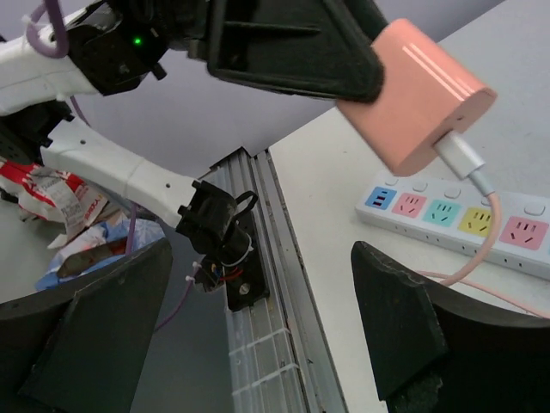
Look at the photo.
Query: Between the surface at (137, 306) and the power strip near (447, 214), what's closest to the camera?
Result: The surface at (137, 306).
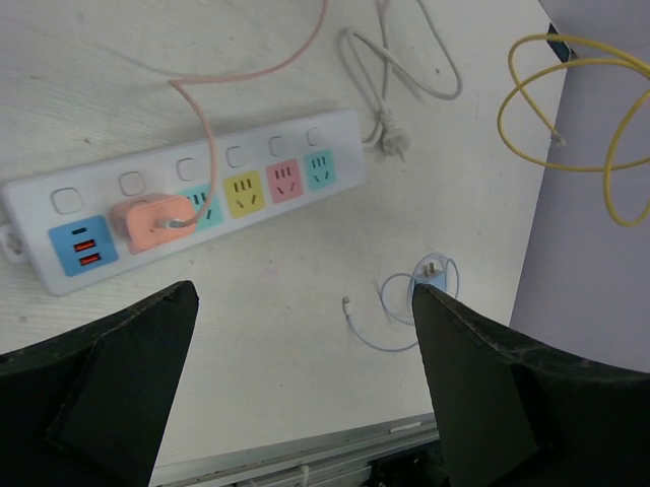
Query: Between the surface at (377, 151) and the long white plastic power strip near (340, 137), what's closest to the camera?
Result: The long white plastic power strip near (340, 137).
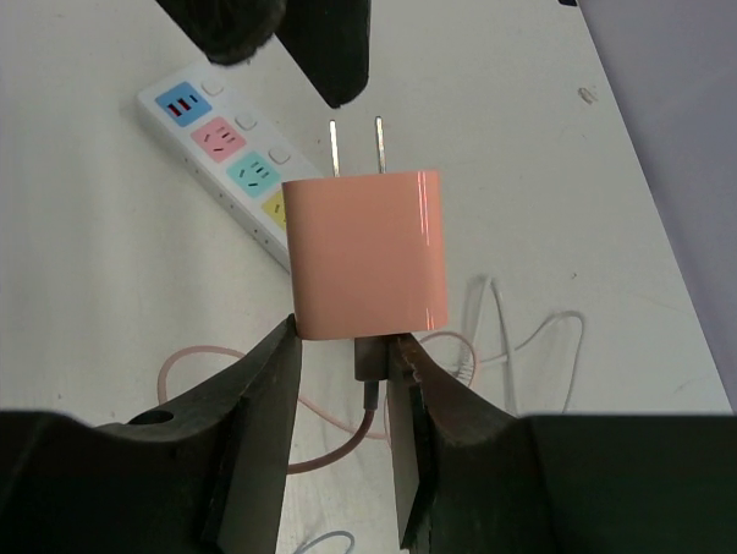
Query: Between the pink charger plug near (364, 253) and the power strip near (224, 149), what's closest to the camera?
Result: The pink charger plug.
